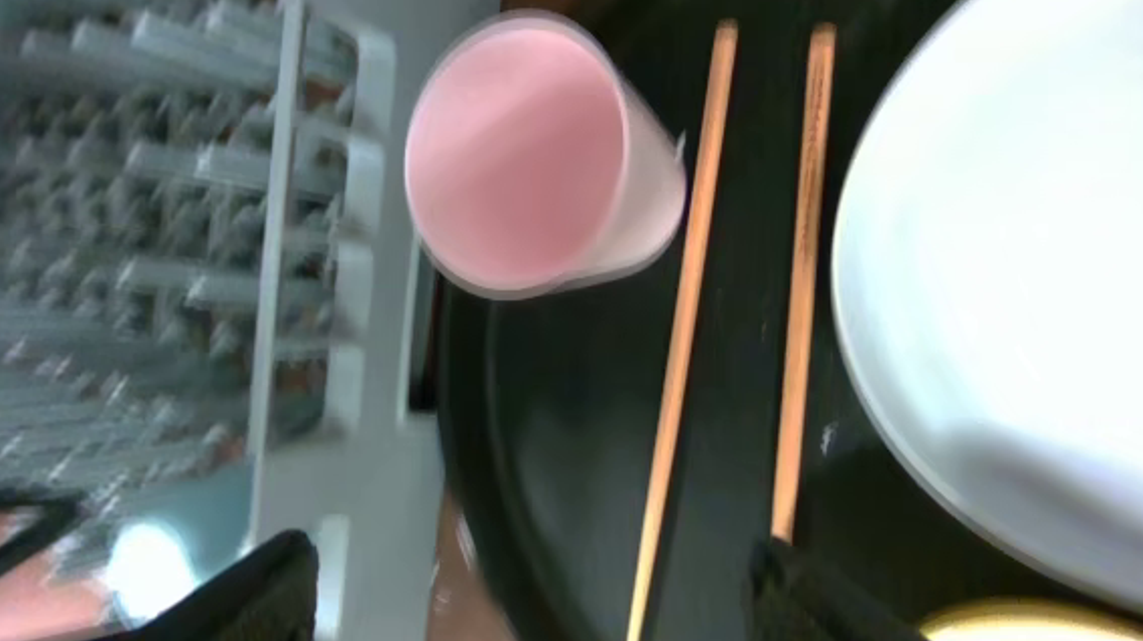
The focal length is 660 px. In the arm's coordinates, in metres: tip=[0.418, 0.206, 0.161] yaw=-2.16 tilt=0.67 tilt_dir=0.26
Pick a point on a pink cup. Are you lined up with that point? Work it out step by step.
Pink cup: pixel (543, 160)
Spot straight below the gripper: (760, 425)
Offset right in the image ≈ -0.055 m
Offset up in the image ≈ 0.087 m
Image right, in the arm's axes = (cos(yaw), sin(yaw)) = (cos(-2.16), sin(-2.16)) = (-0.556, -0.831)
Image up, in the arm's axes = (-sin(yaw), cos(yaw)) = (0.831, -0.556)
Move = offset right × image right + offset up × image up = -0.055 × (-0.556, -0.831) + 0.087 × (0.831, -0.556) = (0.103, -0.003) m
New position = tip + move = (0.418, 0.206) + (0.103, -0.003) = (0.521, 0.203) m
Length of the move = √(0.103² + (-0.003)²) = 0.103 m
Lined up (within 0.02 m)? 0.103 ≥ 0.02, so no
